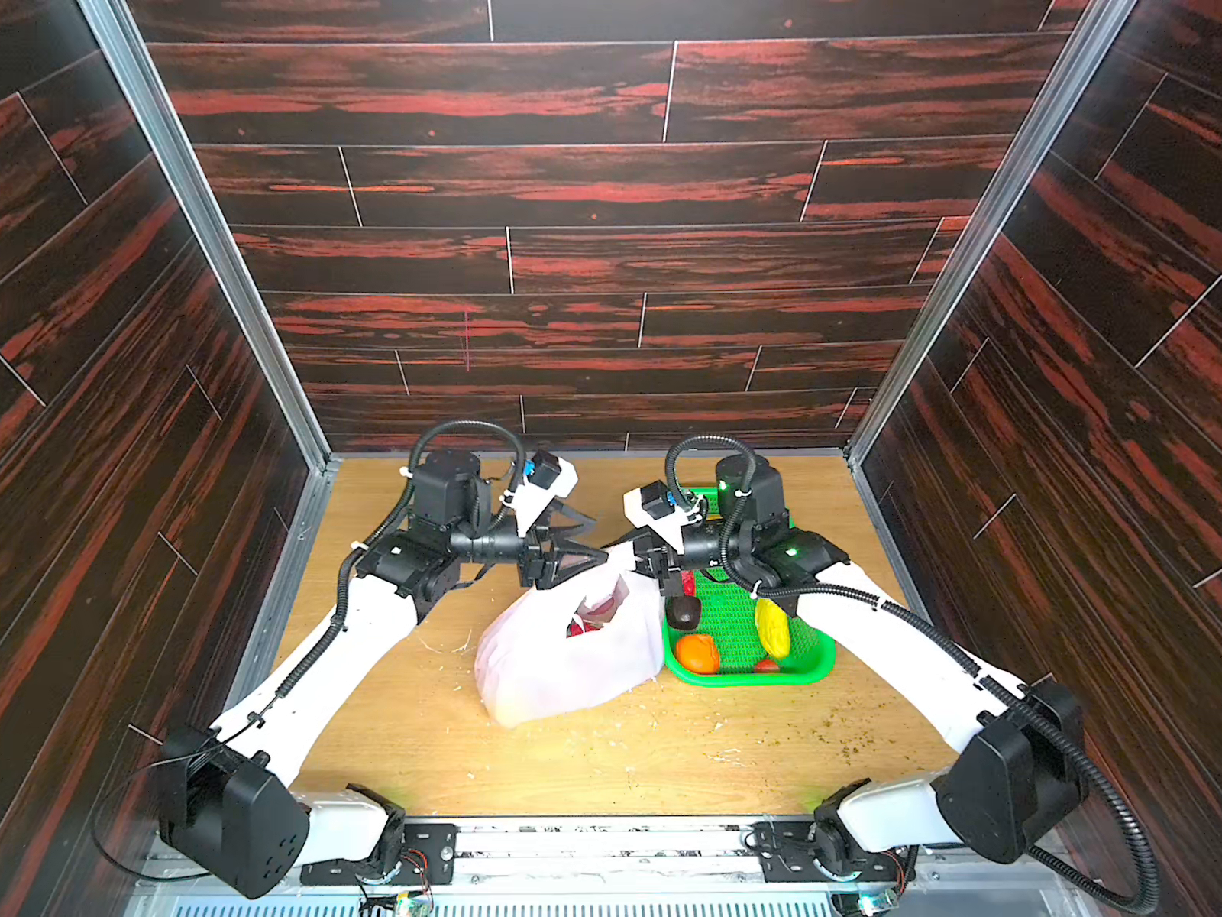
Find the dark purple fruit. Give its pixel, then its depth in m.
(683, 613), 0.925 m
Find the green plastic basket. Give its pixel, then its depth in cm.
(739, 638), 94.0 cm
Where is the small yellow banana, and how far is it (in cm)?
(775, 638), 89.7 cm
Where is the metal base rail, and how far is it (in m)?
(502, 870), 0.740 m
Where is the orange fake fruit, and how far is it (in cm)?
(698, 653), 86.7 cm
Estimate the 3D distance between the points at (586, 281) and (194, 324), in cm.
61.3
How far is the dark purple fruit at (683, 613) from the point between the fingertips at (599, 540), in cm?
32.5
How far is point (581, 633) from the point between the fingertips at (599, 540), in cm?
11.7
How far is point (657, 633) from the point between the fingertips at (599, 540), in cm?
17.1
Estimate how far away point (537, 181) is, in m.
0.806
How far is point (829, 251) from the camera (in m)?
0.900
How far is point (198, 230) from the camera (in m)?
0.854
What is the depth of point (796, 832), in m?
0.760
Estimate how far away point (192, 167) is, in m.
0.800
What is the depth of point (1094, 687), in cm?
69.9
